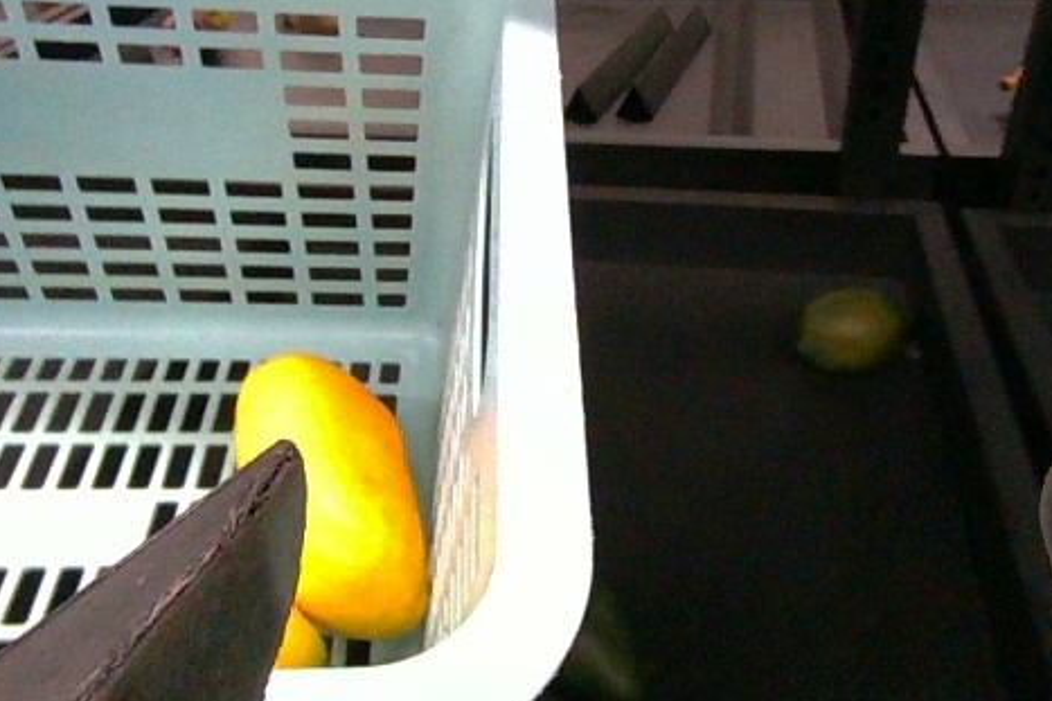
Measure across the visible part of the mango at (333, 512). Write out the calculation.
Actual size ≈ 10.2 cm
Endpoints: (301, 355), (359, 638)
Size in pixels = √((359 - 301)² + (638 - 355)²) = 289 px
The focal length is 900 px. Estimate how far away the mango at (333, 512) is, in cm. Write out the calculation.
Distance from the camera = focal length · actual size / size in pixels = 900 · 10.2 / 289 = 31.8 cm
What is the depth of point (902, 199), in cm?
83.9
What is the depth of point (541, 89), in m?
0.260
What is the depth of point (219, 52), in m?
0.344
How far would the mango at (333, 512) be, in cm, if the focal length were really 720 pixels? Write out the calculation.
Distance from the camera = focal length · actual size / size in pixels = 720 · 10.2 / 289 = 25.4 cm
